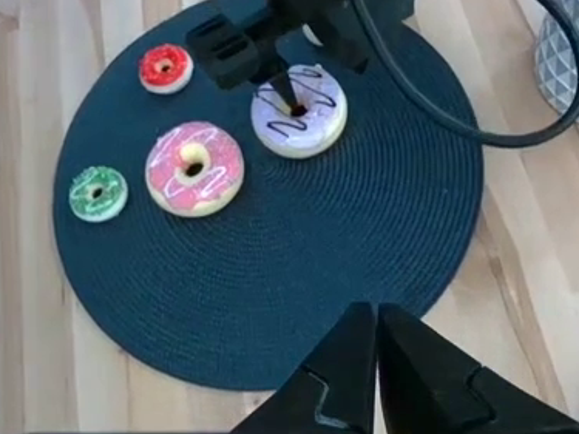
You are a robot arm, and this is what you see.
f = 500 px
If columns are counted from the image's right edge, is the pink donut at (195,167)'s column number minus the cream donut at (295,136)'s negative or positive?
positive
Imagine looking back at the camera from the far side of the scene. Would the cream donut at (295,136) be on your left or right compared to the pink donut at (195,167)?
left
